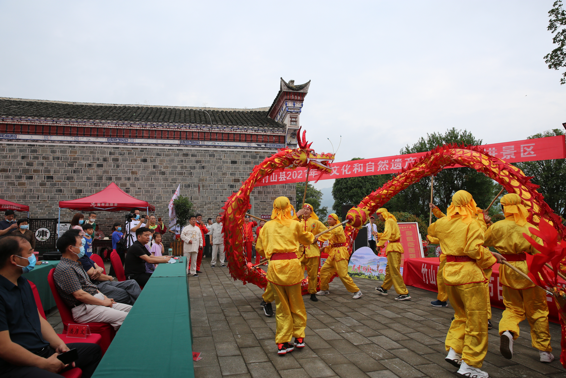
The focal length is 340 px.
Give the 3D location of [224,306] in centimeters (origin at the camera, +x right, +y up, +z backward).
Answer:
(-97, -196, -571)

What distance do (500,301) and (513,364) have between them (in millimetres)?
2494

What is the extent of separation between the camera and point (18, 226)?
716cm

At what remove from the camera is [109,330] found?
3.38m

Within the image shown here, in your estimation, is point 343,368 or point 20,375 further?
point 343,368

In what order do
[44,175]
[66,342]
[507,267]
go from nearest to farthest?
[66,342] → [507,267] → [44,175]

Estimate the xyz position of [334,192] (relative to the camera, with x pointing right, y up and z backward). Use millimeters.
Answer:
(5054, -371, -33469)

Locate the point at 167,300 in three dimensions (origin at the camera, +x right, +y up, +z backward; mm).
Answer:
(-1047, -1017, -3107)

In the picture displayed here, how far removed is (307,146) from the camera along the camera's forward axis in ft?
18.4

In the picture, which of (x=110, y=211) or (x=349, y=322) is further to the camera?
(x=110, y=211)

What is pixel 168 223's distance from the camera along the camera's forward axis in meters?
12.7

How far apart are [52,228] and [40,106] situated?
5.87 meters

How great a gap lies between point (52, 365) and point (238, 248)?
128 inches

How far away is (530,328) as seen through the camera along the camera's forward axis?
439 cm

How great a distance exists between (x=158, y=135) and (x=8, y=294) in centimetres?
1160

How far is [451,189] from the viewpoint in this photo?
2478 centimetres

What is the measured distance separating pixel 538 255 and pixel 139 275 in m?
4.92

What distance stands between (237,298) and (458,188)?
22.7m

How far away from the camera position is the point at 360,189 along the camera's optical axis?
1233 inches

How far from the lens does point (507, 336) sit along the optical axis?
3416 millimetres

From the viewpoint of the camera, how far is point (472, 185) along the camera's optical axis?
79.3 feet

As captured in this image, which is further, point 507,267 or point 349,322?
point 349,322

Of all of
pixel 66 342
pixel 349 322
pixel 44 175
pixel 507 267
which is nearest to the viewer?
pixel 66 342
